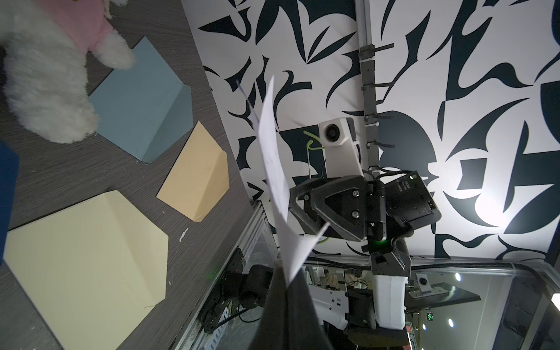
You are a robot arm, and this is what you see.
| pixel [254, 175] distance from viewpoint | 752 mm |
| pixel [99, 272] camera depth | 296 mm |
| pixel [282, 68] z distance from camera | 571 mm |
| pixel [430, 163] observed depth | 572 mm |
